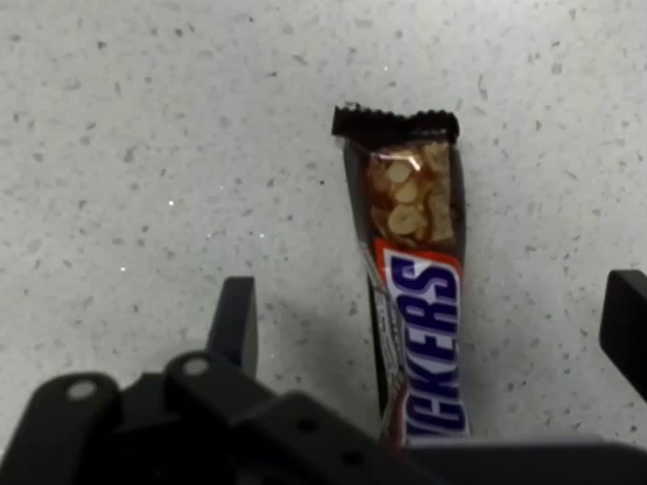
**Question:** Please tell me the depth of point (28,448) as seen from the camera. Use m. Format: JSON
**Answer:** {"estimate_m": 0.092}

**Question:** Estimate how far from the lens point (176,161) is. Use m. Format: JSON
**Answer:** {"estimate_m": 0.184}

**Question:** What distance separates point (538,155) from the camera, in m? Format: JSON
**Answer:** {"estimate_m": 0.191}

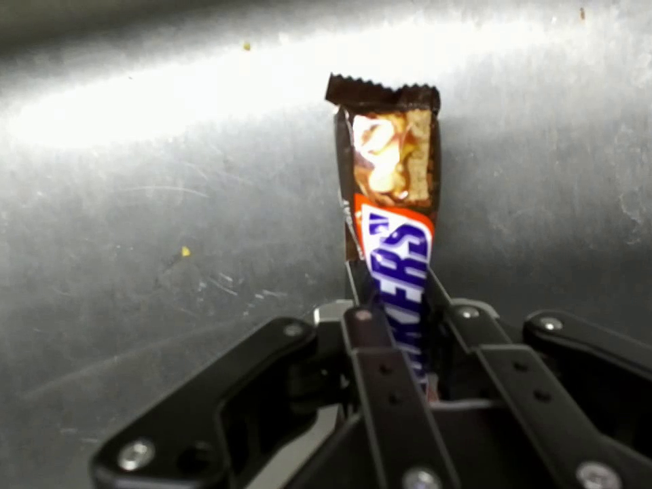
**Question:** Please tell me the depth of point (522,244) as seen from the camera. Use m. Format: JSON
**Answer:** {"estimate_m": 0.184}

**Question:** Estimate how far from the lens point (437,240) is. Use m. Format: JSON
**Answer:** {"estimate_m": 0.186}

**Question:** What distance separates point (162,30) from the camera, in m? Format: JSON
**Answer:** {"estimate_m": 0.180}

